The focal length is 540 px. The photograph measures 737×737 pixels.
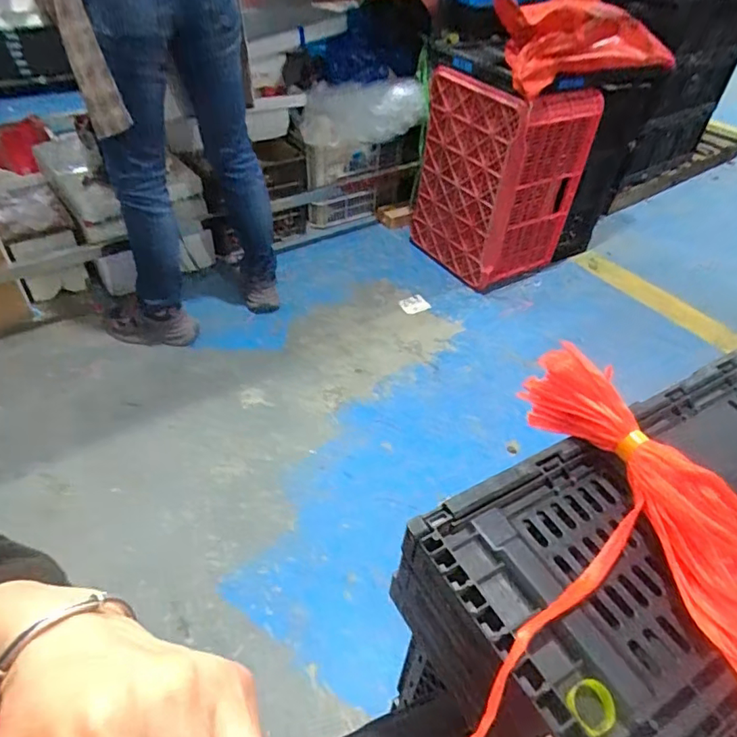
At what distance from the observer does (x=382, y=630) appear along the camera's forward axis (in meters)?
1.02

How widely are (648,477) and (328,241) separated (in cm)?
177.6

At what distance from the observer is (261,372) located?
150.3 centimetres

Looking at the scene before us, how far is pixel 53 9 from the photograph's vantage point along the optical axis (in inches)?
40.06

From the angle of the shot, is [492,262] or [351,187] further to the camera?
[351,187]

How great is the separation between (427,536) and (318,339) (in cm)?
128.4

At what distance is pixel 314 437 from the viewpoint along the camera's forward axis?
1369mm

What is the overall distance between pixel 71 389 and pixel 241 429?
478 mm

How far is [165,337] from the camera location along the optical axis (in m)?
1.52

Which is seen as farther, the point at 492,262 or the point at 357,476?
the point at 492,262

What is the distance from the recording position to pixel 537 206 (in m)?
1.74

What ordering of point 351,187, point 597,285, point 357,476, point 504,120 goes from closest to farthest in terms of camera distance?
point 357,476
point 504,120
point 597,285
point 351,187

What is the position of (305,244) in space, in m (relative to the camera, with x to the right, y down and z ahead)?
(-0.231, -0.453, 1.981)

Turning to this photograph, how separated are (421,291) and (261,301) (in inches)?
20.88

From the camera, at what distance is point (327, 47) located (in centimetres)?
181.0

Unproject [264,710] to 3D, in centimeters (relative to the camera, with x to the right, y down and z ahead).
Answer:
(-17.6, 58.0, 92.1)

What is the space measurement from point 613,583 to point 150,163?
48.33 inches

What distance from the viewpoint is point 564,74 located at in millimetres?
1438

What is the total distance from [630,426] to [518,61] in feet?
4.28

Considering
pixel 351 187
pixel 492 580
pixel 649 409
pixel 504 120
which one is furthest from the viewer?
pixel 351 187

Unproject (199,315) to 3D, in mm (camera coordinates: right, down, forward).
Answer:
(-521, -164, 1677)

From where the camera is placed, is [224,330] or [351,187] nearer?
[224,330]

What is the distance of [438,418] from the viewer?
139.8cm
